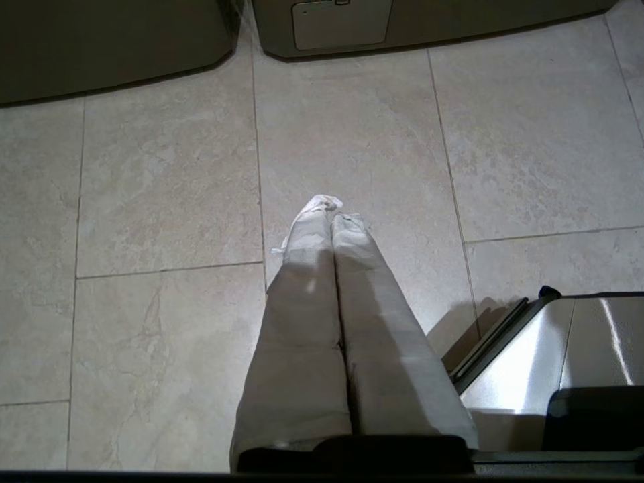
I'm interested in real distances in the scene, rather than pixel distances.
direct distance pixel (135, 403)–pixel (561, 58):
97.8 centimetres
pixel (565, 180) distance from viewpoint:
78.3 centimetres
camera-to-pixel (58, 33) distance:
66.8 centimetres
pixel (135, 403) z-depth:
69.4 centimetres
